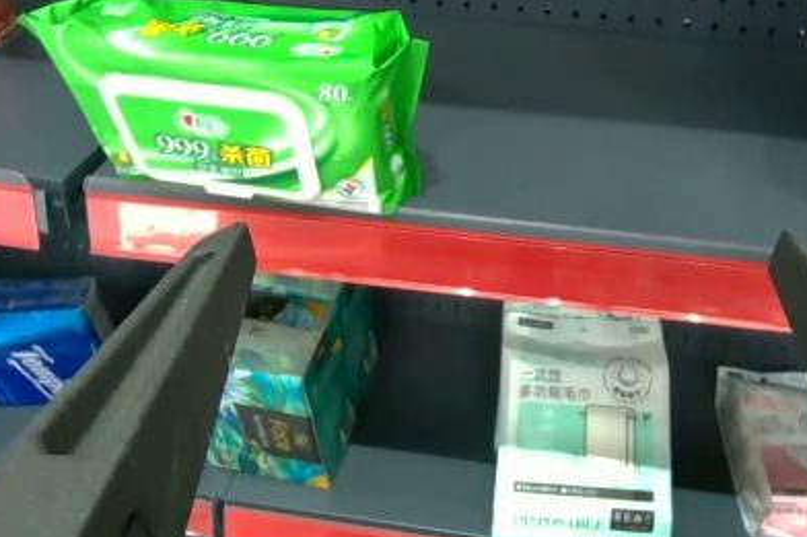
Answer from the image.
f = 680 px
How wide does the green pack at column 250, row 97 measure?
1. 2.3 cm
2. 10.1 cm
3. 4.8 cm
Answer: 2
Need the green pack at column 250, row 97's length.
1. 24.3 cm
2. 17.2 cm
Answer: 2
